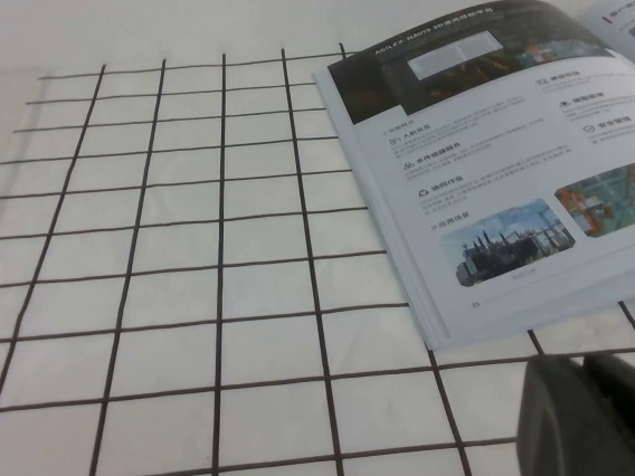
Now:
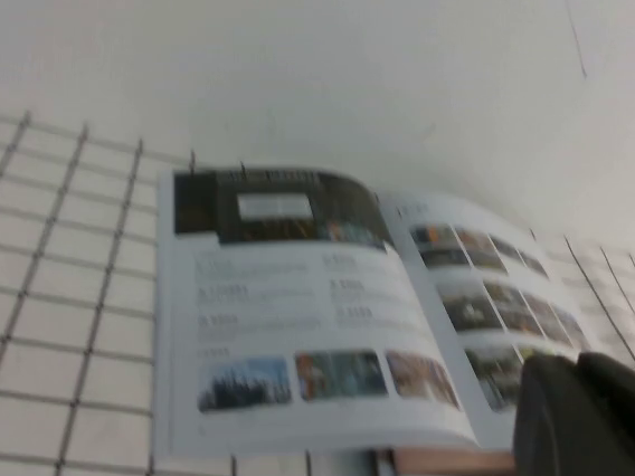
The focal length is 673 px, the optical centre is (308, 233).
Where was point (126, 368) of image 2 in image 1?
[358, 263]
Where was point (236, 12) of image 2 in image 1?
out of view
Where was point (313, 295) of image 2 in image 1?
[546, 124]
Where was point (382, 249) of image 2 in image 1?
[608, 55]
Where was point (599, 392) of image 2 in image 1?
on the gripper
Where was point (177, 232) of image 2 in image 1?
[355, 120]
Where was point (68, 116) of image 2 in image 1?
[201, 50]
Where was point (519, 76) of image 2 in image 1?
out of view
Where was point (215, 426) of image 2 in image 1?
[488, 294]
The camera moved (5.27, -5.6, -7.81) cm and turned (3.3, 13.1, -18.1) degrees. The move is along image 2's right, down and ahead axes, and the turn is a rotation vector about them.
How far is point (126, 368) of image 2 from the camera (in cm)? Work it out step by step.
Match in image 1: (358, 263)
Lens distortion: small
Without the rotation = (358, 263) rotated by (-3.3, -13.1, 18.1) degrees = (187, 292)
Disparity in y = 292 - 368 = -76 px
Pixels from centre = 292 - 233 = 59 px
Depth = (focal length · move down - pixels from centre · move ahead) / disparity = (673 · (-5.6) - 59 · (-7.81)) / (-76) = (-3768.8 - (-460.79)) / (-76) = -3308.01 / (-76) = 43.5 cm
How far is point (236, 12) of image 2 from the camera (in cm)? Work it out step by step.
Match in image 1: out of view, so can't triangulate
Depth ≈ 58.7 cm
